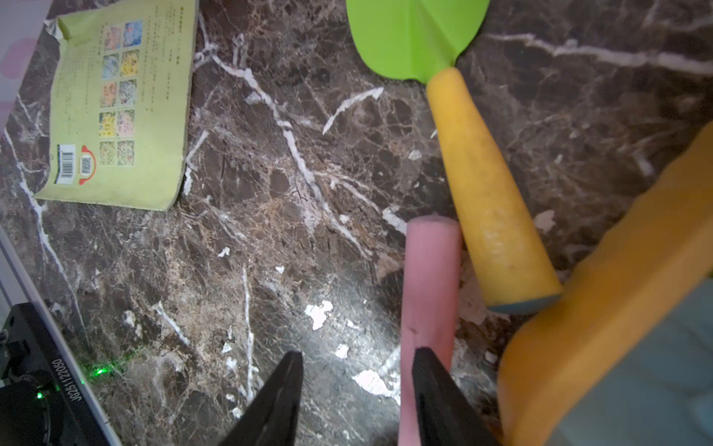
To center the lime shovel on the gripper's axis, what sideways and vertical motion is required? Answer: Right by 3.0 cm, up by 11.2 cm
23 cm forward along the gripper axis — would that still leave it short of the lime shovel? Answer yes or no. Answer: No
